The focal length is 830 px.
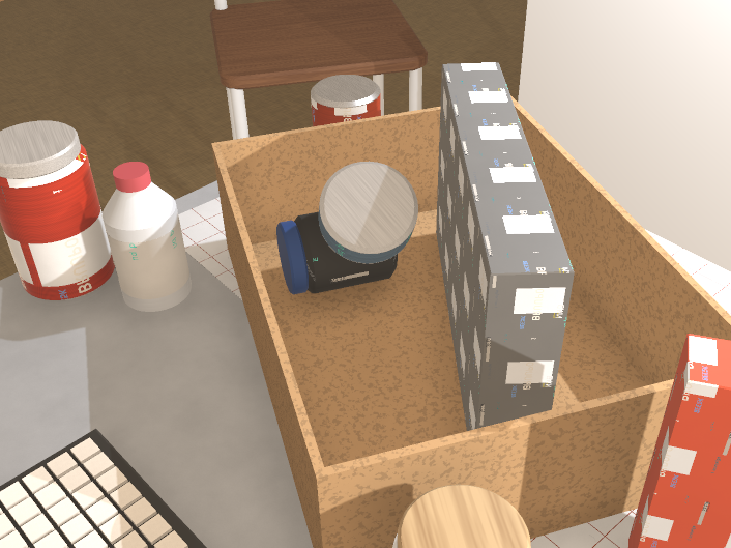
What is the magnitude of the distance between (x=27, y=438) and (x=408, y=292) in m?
0.346

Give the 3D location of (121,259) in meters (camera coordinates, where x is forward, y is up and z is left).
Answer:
(0.735, 0.013, 0.215)

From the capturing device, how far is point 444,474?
1.628 ft

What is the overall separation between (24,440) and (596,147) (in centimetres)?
92.2

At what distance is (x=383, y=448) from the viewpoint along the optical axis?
24.76 inches

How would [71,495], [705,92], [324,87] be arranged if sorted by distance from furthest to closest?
1. [705,92]
2. [324,87]
3. [71,495]

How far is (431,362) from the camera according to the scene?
0.700 meters

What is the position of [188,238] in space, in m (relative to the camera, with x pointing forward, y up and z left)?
(0.855, 0.036, 0.181)

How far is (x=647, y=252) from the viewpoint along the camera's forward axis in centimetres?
63.4

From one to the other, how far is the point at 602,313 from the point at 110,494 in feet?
1.399

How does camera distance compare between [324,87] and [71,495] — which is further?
[324,87]

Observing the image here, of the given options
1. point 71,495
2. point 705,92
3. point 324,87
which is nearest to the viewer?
point 71,495

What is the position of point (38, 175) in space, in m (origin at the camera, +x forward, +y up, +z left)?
(0.698, 0.083, 0.274)

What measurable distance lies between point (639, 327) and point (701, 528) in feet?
0.703

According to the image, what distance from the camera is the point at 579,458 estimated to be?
0.527 m

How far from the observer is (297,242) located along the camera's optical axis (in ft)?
2.391

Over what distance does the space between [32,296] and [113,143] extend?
1.723 meters

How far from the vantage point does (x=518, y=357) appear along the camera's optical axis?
539 mm

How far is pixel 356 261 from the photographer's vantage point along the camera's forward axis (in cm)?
72.0

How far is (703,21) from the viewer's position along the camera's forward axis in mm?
1046

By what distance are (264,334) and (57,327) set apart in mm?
248
